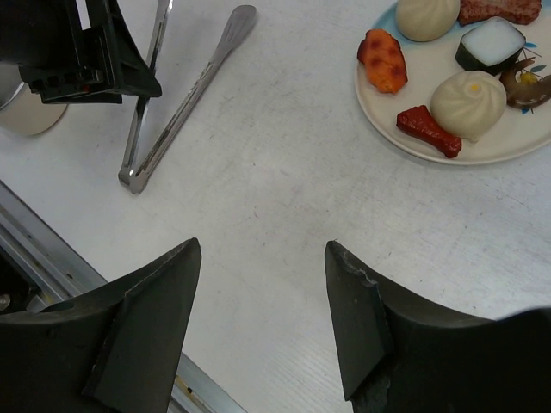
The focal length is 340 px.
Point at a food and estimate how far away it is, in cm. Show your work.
Pixel: (380, 52)
Edges: (366, 70), (401, 52)
Span in pixels = √((401 − 366)² + (70 − 52)²) = 39 px
Actual span ≈ 3.7 cm
Distance from the camera = focal length × actual span / span in pixels = 340 × 3.7 / 39 = 32.3 cm
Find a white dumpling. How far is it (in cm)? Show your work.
Pixel: (469, 102)
Edges: (446, 80), (492, 125)
Span in pixels = √((492 − 446)² + (125 − 80)²) = 64 px
Actual span ≈ 5.5 cm
Distance from the camera = focal length × actual span / span in pixels = 340 × 5.5 / 64 = 29.2 cm
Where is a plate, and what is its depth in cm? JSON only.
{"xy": [523, 131], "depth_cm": 29.7}
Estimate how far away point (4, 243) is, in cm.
44.5
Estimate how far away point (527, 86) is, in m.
0.30
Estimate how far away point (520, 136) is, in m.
0.30
